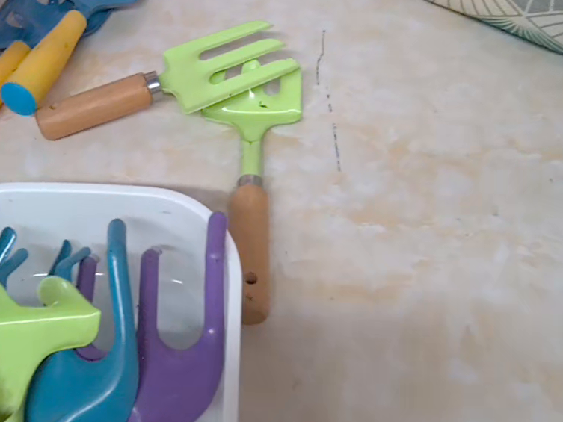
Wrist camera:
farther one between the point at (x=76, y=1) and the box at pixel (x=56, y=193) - The point at (x=76, y=1).
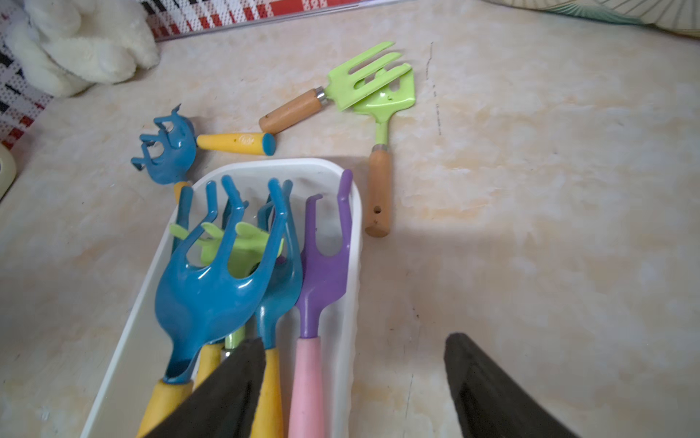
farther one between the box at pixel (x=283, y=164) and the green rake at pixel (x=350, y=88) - The green rake.
